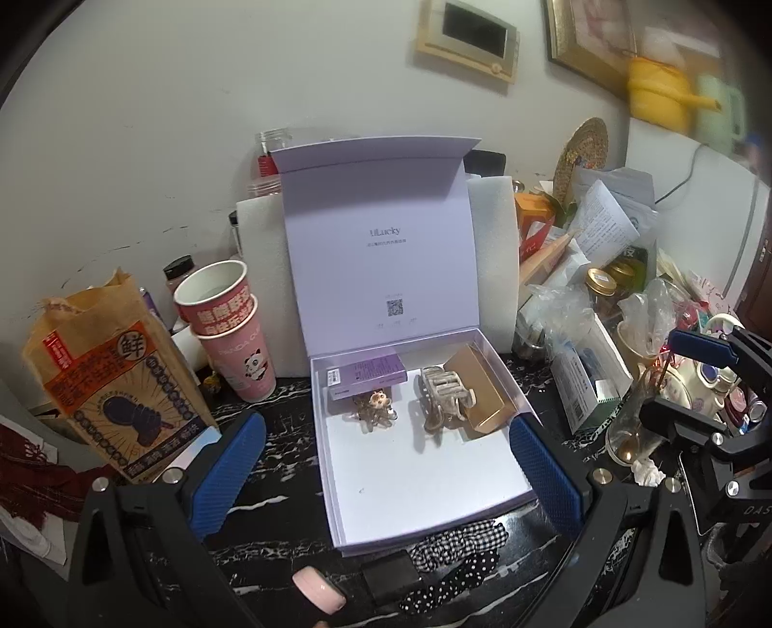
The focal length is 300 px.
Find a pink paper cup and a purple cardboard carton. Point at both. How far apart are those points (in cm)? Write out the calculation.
Pink paper cup: pixel (215, 297), depth ≈ 25.3 cm
Purple cardboard carton: pixel (357, 378), depth ≈ 33.5 cm
Gap in the image plane ≈ 15.9 cm
Depth gap = 33.5 - 25.3 = 8.2 cm
Distance = sqrt(gap in the image plane^2 + depth gap^2) = sqrt(15.9^2 + 8.2^2) = 17.9 cm
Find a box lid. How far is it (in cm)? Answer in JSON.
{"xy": [379, 217], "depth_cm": 32.6}
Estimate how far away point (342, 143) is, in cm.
25.5
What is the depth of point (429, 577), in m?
0.203
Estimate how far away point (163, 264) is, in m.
0.439
